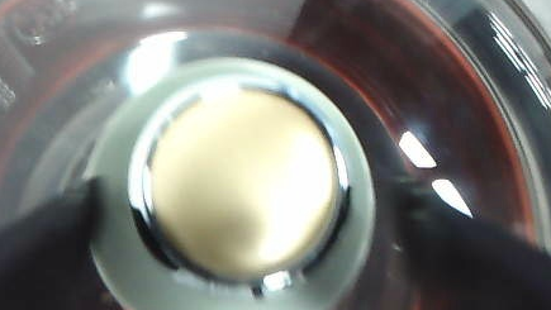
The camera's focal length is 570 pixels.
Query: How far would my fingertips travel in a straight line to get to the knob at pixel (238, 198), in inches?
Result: About 0.5 inches.
